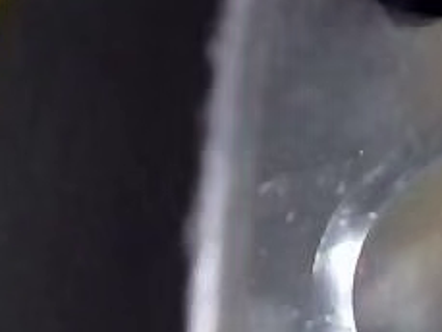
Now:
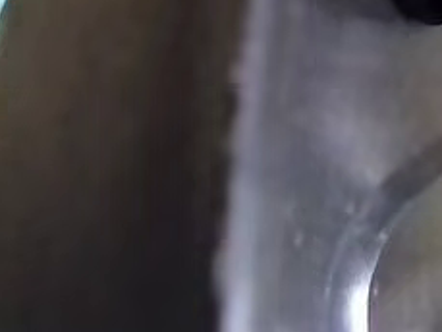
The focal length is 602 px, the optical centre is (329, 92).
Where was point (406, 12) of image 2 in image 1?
on the gripper
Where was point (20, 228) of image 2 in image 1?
on the gripper
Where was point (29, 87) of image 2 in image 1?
on the gripper
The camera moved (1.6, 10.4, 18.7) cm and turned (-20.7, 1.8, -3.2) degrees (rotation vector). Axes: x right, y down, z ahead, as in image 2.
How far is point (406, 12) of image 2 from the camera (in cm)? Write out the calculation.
Same point in image 1: it moves with the camera, so can't triangulate
Estimated depth ≈ 9.6 cm
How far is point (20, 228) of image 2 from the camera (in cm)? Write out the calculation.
Same point in image 1: it moves with the camera, so can't triangulate
Estimated depth ≈ 5.4 cm
